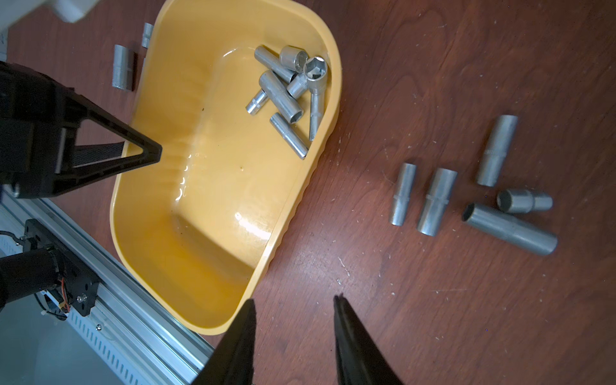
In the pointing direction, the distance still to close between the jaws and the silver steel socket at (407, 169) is 9.2cm.
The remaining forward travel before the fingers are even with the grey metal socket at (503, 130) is 8.3cm.
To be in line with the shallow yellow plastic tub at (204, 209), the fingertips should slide 10.9cm left.
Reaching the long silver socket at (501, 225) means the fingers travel 13.4cm right, 0.4cm up and 5.8cm forward.
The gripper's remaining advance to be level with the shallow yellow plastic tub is 14.6cm.
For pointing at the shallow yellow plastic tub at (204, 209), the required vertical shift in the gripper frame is down.
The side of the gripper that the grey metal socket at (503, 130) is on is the right.
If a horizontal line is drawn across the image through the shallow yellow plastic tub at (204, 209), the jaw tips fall below it.
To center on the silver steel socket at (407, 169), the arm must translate right.
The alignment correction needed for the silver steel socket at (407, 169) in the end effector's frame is 8.1cm right and 2.8cm up.
